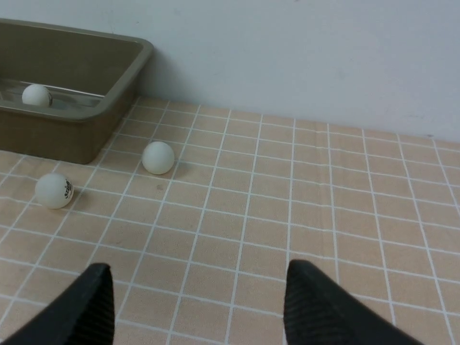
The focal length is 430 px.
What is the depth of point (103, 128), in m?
0.535
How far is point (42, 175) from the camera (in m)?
0.525
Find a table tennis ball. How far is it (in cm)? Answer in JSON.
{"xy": [54, 187], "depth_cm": 46.2}
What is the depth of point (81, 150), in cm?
52.1
